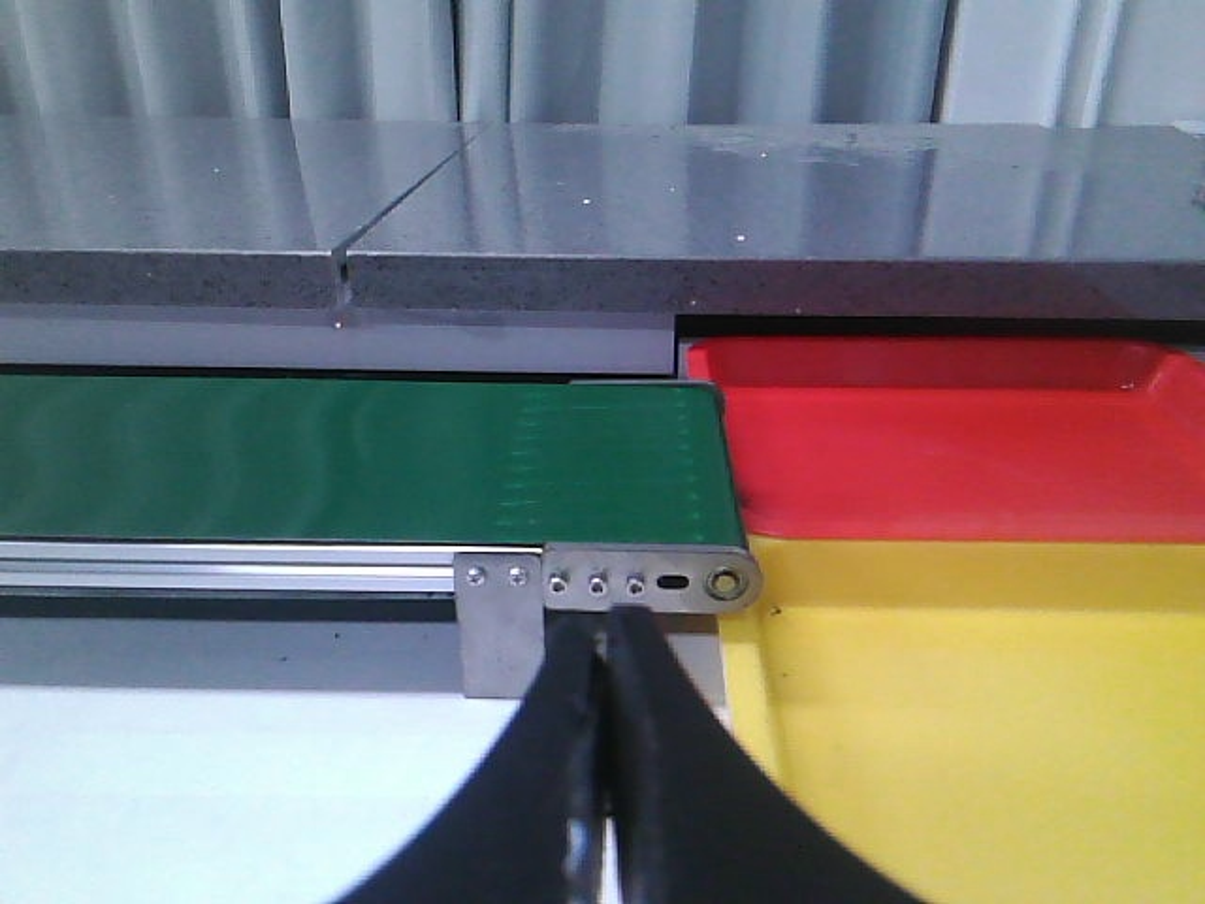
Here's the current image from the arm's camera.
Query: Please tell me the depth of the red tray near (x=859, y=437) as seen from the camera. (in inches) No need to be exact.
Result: about 22 in
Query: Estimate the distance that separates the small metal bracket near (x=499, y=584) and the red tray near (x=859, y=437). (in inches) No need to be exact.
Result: about 12 in
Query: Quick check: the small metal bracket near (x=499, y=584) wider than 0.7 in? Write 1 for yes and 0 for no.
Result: 1
